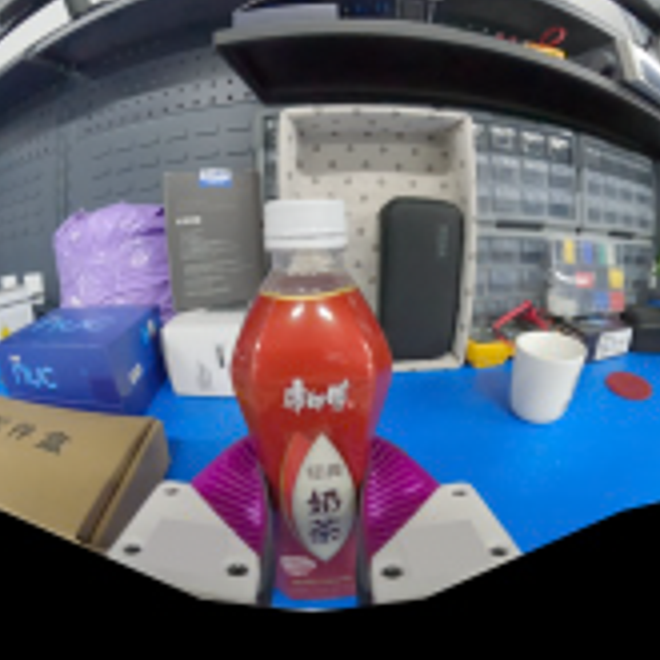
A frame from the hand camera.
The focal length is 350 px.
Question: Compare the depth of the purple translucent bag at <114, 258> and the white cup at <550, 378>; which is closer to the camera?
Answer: the white cup

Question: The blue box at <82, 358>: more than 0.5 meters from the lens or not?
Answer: no

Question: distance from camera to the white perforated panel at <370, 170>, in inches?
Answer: about 18.1 inches

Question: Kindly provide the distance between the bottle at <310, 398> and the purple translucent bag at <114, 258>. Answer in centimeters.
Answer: about 47.5 centimeters

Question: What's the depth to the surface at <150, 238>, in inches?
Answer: about 17.8 inches

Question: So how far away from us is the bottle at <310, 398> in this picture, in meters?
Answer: about 0.096 meters

